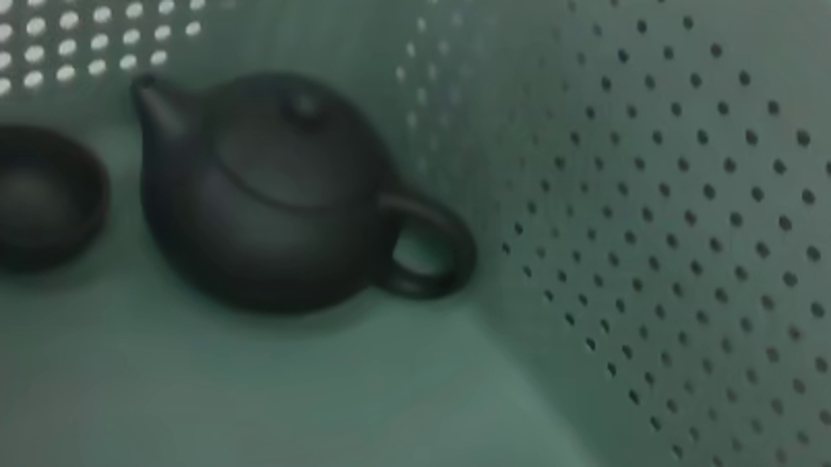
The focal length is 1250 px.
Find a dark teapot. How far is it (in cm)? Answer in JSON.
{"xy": [278, 207], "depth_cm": 36.2}
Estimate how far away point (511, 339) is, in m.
0.407
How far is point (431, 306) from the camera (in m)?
0.416
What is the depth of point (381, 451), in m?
0.379
